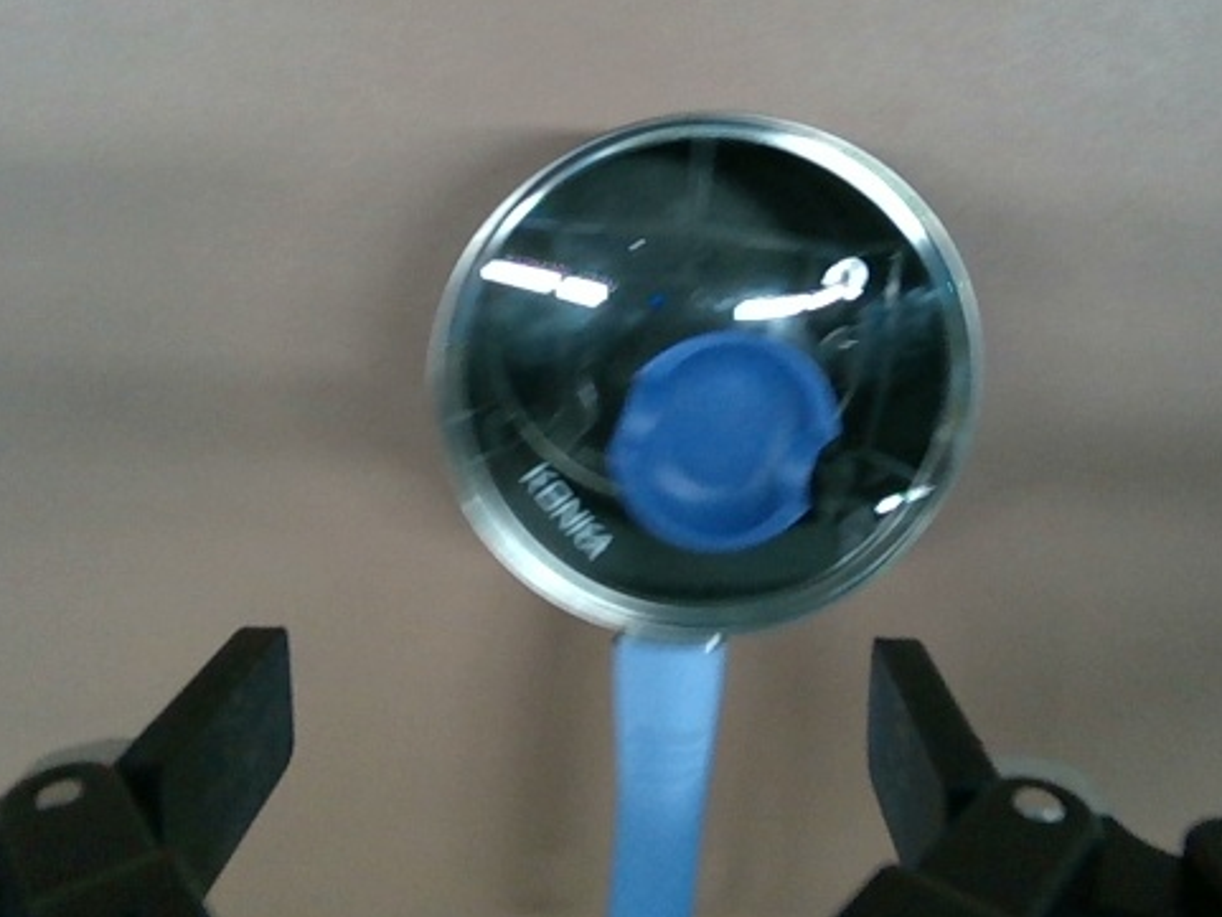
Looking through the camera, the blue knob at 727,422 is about 26.3cm away.
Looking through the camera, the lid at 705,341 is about 25.9cm away.
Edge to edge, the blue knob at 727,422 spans 5.4cm.
